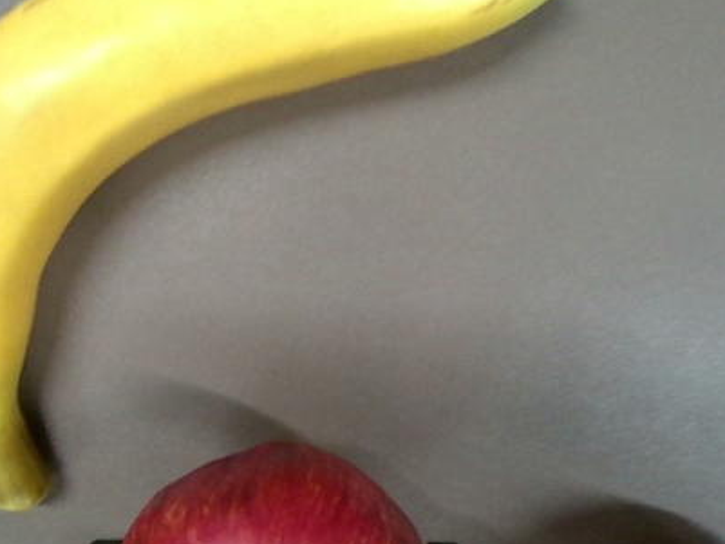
Which has the larger distance to the camera, pixel <295, 273> or pixel <232, 94>?
pixel <295, 273>

How much distance separates the camera from pixel <574, 228>?
approx. 7.5 inches

Quick one: depth of pixel <649, 353>?
approx. 7.6 inches

Quick one: depth of pixel <402, 376>?
approx. 7.3 inches

depth from camera for pixel <212, 183>
approx. 7.1 inches

Could you estimate how far pixel <259, 176> is from the camera?
approx. 7.2 inches

